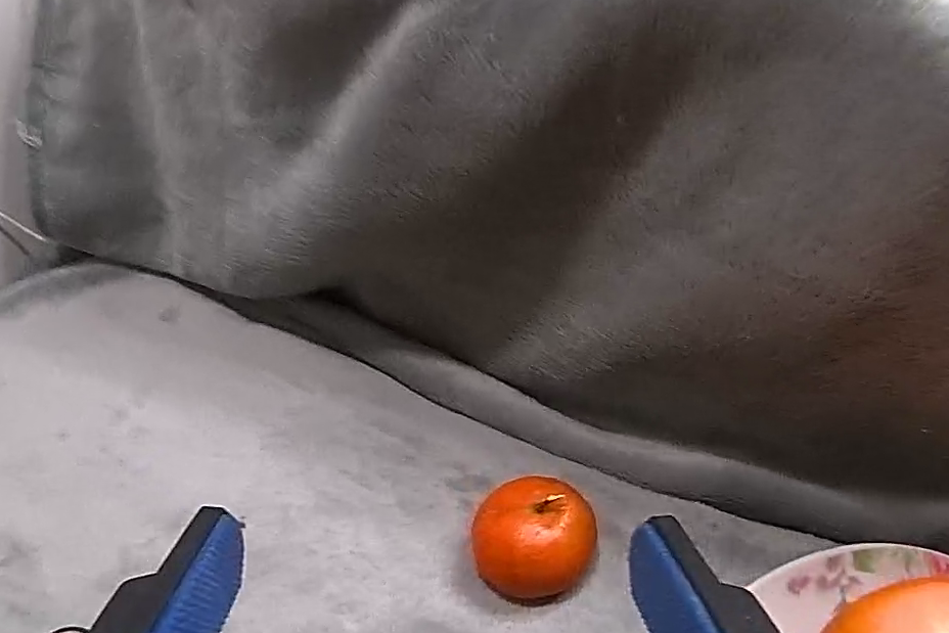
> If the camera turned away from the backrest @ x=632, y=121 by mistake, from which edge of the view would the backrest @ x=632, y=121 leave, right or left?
right
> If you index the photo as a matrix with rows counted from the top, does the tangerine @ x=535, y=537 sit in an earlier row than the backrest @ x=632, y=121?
no
